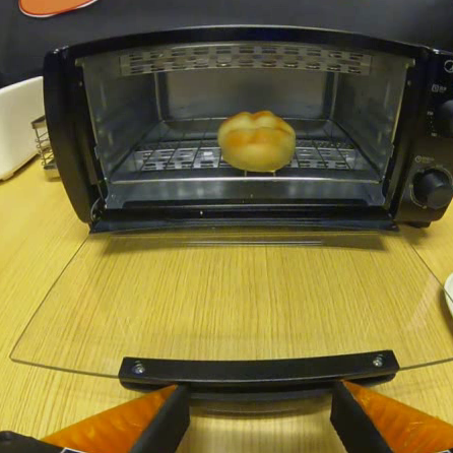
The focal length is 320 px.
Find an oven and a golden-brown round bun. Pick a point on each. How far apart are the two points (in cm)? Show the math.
Oven: pixel (374, 98), depth ≈ 26.1 cm
Golden-brown round bun: pixel (256, 135), depth ≈ 24.6 cm
Offset in the image plane ≈ 12.2 cm
Depth offset = 26.1 - 24.6 = 1.5 cm
Straight-line distance = √(offset in the image plane² + depth offset²) = √(12.2² + 1.5²) = 12.3 cm
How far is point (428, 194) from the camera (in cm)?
24.2
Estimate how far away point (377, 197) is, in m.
0.269
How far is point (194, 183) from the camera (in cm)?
28.7
